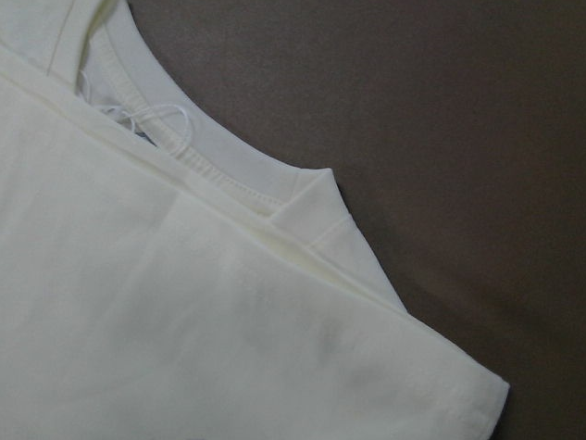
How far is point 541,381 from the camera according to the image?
0.155 m

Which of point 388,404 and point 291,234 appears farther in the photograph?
point 291,234

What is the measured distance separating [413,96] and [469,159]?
3.8 cm

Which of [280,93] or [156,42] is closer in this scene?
[280,93]

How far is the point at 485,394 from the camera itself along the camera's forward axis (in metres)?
0.156

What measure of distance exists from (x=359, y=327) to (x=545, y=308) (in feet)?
0.229

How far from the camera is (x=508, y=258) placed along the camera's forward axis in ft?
0.547

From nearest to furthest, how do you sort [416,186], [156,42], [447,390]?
[447,390] → [416,186] → [156,42]

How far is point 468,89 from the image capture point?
185mm

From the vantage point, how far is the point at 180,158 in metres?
0.198

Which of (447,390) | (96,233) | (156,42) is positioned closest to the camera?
(447,390)

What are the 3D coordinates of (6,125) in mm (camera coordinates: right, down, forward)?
(-159, -52, 237)

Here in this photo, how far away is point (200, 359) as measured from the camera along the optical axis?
18.5 cm

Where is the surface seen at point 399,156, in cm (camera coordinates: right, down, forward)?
(4.6, -2.8, 18.6)

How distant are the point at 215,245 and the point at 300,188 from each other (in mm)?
46

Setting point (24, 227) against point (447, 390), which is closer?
point (447, 390)

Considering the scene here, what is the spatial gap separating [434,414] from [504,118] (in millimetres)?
122

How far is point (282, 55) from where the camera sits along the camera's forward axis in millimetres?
209

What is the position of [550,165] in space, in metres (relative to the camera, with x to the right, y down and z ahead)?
(0.103, -0.022, 0.171)

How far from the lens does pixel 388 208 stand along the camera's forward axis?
0.596 ft

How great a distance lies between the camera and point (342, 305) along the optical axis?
0.574 feet

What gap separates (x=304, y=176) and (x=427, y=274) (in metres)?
0.067

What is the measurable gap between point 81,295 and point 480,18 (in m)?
0.221
